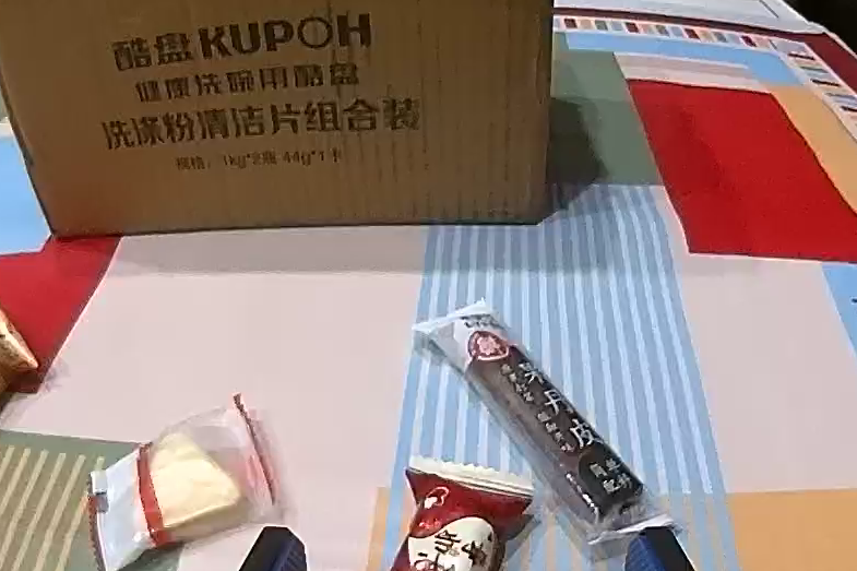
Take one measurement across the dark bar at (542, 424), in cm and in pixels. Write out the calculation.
Real size ≈ 2.1 cm
Edge pixels: (516, 447), (570, 401)
Size in the image = sqrt((570 - 516)^2 + (447 - 401)^2) = 71 px
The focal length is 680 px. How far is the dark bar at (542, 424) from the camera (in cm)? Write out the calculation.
Depth = focal length * real size / size in the image = 680 * 2.1 / 71 = 20.1 cm
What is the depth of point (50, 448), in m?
0.202
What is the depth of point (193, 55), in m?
0.216
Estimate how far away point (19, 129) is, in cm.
23.6
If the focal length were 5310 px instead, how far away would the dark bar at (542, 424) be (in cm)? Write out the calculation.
Depth = focal length * real size / size in the image = 5310 * 2.1 / 71 = 157.1 cm
